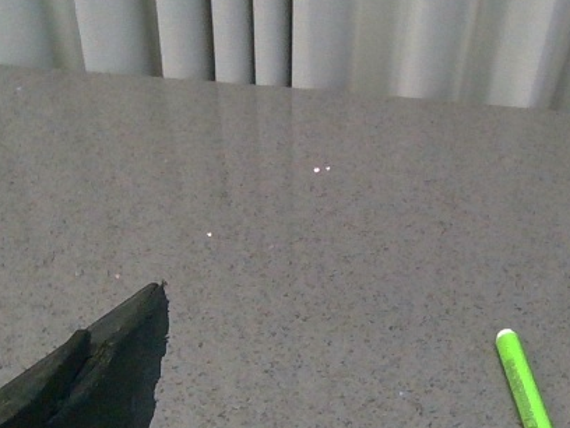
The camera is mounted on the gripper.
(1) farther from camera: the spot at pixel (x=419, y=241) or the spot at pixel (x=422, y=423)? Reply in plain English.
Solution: The spot at pixel (x=419, y=241), by depth.
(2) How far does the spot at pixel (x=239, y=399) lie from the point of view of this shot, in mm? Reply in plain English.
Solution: Somewhere near 341 mm.
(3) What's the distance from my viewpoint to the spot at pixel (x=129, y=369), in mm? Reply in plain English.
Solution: It's about 87 mm away.
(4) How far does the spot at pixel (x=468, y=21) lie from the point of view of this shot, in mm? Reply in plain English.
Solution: It's roughly 647 mm from the lens.
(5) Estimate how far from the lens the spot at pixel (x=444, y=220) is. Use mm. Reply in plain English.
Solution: Around 477 mm.
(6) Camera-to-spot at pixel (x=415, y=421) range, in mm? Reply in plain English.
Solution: Depth: 322 mm.
